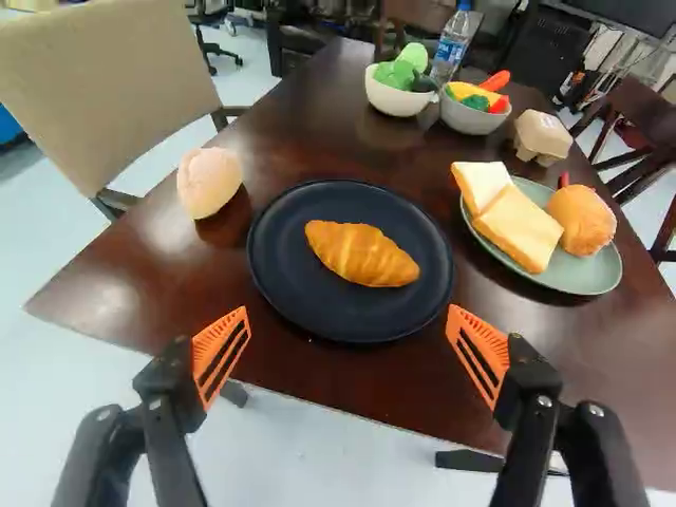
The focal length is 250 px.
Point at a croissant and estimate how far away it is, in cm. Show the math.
Pixel: (355, 250)
Edge pixels: (313, 250), (412, 259)
Size in the image = √((412 - 313)² + (259 - 250)²) = 99 px
True size ≈ 11.3 cm
Depth = focal length × true size / size in the image = 250 × 11.3 / 99 = 28.5 cm
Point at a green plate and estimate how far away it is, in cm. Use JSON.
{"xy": [593, 275], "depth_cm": 35.7}
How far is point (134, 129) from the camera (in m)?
0.516
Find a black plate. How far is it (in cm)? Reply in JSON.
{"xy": [341, 311], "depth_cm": 26.8}
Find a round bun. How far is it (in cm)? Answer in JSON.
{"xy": [585, 217], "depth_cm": 36.5}
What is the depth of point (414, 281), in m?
0.303
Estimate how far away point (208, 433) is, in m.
0.771
